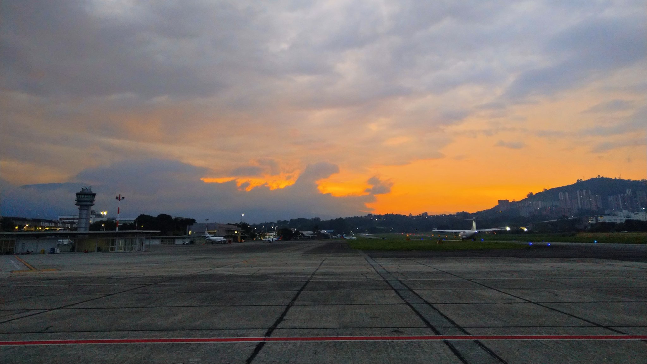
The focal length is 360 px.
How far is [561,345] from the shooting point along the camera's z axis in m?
6.91

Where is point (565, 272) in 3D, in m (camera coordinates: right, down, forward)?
(12.82, 4.78, 19.03)

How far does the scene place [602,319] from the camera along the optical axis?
8906mm

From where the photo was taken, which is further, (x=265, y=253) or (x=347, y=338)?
(x=265, y=253)

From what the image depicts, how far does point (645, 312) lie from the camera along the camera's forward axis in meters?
9.70

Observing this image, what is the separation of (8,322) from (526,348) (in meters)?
12.6

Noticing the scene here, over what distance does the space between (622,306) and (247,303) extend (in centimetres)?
1124

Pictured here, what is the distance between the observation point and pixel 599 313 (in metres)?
9.58

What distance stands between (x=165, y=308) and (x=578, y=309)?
12081mm

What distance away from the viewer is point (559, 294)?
12.6 meters

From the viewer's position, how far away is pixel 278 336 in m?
7.77

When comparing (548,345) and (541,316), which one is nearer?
(548,345)

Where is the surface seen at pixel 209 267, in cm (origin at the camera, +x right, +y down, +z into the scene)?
(-829, 620, 2622)

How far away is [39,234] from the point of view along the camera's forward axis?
5666 cm

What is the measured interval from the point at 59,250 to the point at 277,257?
46503 millimetres

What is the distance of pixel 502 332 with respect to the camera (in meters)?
7.86

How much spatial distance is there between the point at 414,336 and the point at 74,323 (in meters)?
8.61

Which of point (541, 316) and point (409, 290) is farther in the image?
point (409, 290)

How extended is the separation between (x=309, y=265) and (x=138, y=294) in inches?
542

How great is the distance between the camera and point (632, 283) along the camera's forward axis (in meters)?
15.0

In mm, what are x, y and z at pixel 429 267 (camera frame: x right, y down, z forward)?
(6578, 5323, 22344)

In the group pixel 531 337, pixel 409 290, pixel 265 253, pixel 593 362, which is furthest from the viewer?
pixel 265 253

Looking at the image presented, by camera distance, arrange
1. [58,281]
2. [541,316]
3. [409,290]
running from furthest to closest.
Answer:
[58,281]
[409,290]
[541,316]
